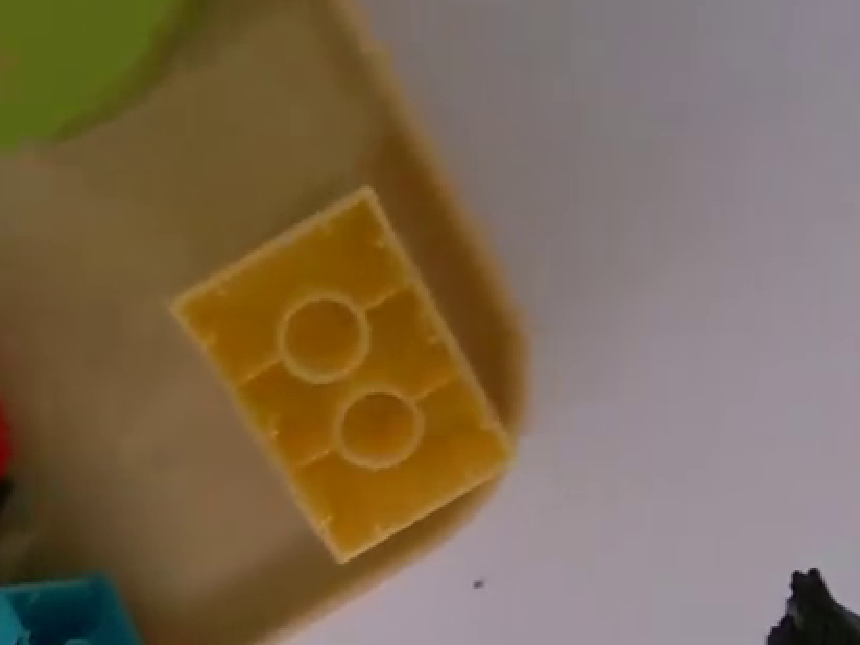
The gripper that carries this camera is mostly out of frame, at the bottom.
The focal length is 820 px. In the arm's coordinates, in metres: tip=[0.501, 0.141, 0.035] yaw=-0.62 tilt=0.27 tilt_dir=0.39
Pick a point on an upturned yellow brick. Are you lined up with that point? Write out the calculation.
Upturned yellow brick: at (347, 385)
Going straight down, the gripper lands at: (342, 520)
Gap right in the image: about 0.002 m
Gap up in the image: about 0.021 m
Image right, in the arm's axes = (cos(yaw), sin(yaw)) = (cos(-0.62), sin(-0.62)) = (0.814, -0.581)
Image up, in the arm's axes = (-sin(yaw), cos(yaw)) = (0.581, 0.814)
Move = gap right * image right + gap up * image up = 0.002 * (0.814, -0.581) + 0.021 * (0.581, 0.814) = (0.014, 0.016) m
Target = tip + move = (0.501, 0.141) + (0.014, 0.016) = (0.515, 0.157) m
Length of the move = sqrt(0.014^2 + 0.016^2) = 0.021 m
Lined up (within 0.02 m)? 0.021 >= 0.02, so no
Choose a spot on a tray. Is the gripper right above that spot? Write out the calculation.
Tray: at (366, 65)
Going straight down, the gripper lands at: (342, 520)
Gap right in the image: about 0.007 m
Gap up in the image: about 0.069 m
Image right, in the arm's axes = (cos(yaw), sin(yaw)) = (cos(-0.62), sin(-0.62)) = (0.814, -0.581)
Image up, in the arm's axes = (-sin(yaw), cos(yaw)) = (0.581, 0.814)
Move = gap right * image right + gap up * image up = 0.007 * (0.814, -0.581) + 0.069 * (0.581, 0.814) = (0.046, 0.052) m
Target = tip + move = (0.501, 0.141) + (0.046, 0.052) = (0.547, 0.193) m
Length of the move = sqrt(0.046^2 + 0.052^2) = 0.069 m
Lined up (within 0.02 m)? 0.069 >= 0.02, so no
